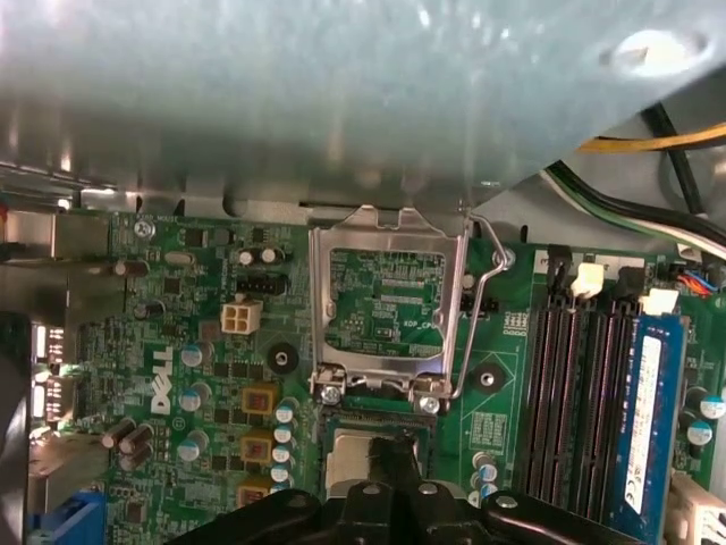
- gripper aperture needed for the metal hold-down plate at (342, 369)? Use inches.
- The metal hold-down plate at (342, 369) measures 1.8 inches across.
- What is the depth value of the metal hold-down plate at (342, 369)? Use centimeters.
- The metal hold-down plate at (342, 369) lies at roughly 16.1 centimeters from the camera.
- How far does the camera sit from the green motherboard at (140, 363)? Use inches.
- From where the picture was taken, the green motherboard at (140, 363) is about 6.8 inches away.
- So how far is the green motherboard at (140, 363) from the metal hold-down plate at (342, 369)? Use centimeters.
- The green motherboard at (140, 363) and the metal hold-down plate at (342, 369) are 8.0 centimeters apart.
